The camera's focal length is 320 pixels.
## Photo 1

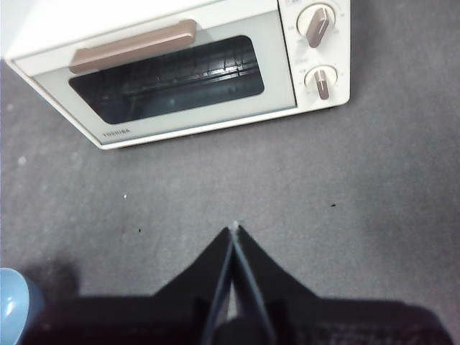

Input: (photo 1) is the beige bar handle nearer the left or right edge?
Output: Left
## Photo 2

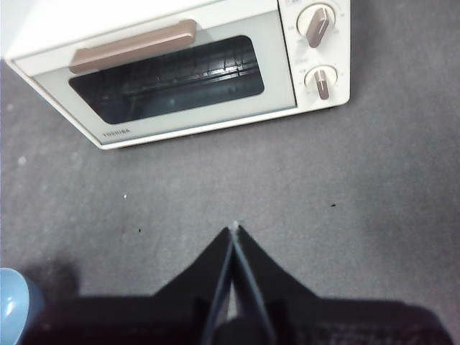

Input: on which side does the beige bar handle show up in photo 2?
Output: Left
